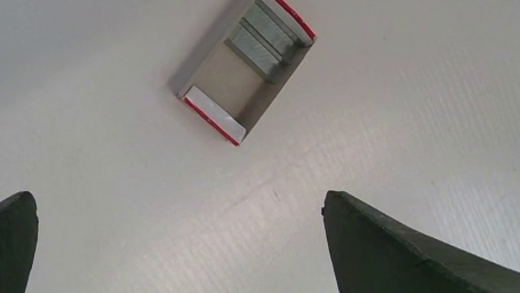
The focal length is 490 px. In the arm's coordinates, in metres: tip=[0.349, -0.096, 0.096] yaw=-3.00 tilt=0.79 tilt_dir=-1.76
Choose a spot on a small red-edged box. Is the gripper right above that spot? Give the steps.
Small red-edged box: pixel (231, 86)
Where the gripper would land: (123, 158)
Offset right in the image ≈ 0.054 m
Offset up in the image ≈ 0.033 m
Image right, in the arm's axes = (cos(yaw), sin(yaw)) = (cos(-3.00), sin(-3.00)) = (-0.990, -0.141)
Image up, in the arm's axes = (-sin(yaw), cos(yaw)) = (0.141, -0.990)
Move = offset right × image right + offset up × image up = 0.054 × (-0.990, -0.141) + 0.033 × (0.141, -0.990) = (-0.049, -0.040) m
Goal = tip + move = (0.349, -0.096) + (-0.049, -0.040) = (0.300, -0.136) m
Distance to move = √((-0.049)² + (-0.040)²) = 0.063 m
Lined up (within 0.02 m)? 0.063 ≥ 0.02, so no
